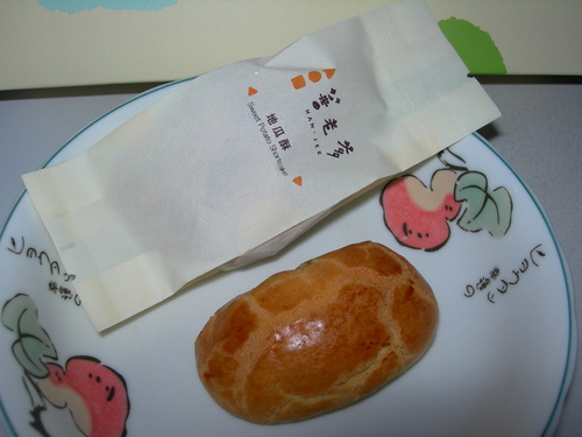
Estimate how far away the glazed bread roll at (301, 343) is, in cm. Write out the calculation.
Endpoints: (201, 381), (432, 290)
Actual size ≈ 8.6 cm
Apparent size = √((432 - 201)² + (381 - 290)²) = 248 px
Focal length ≈ 640 px
Depth = focal length · actual size / apparent size = 640 · 8.6 / 248 = 22.2 cm
